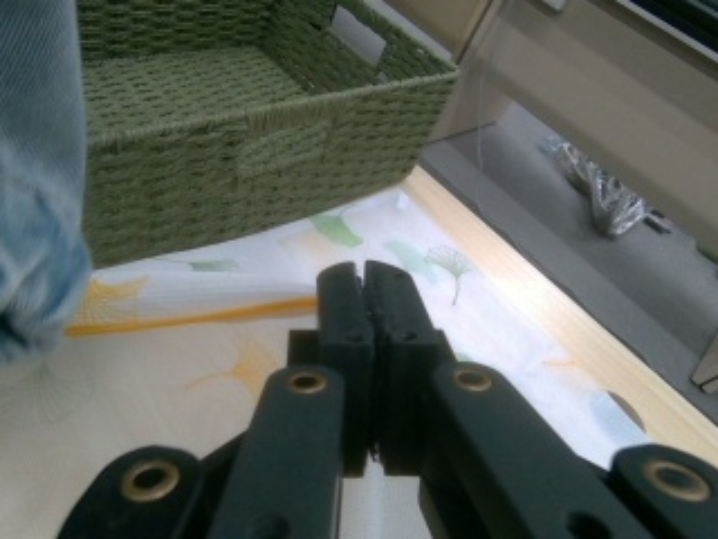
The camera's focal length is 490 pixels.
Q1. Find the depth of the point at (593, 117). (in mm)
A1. Somewhere near 1389 millimeters.

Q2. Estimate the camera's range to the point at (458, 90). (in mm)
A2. Somewhere near 1653 millimeters.

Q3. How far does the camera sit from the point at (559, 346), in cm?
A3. Approximately 42.0 centimeters.

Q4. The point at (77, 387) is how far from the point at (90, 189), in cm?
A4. Roughly 11.1 centimeters in a straight line.

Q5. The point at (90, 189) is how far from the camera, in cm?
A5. Around 23.6 centimeters.

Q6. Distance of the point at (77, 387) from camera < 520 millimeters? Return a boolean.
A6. True

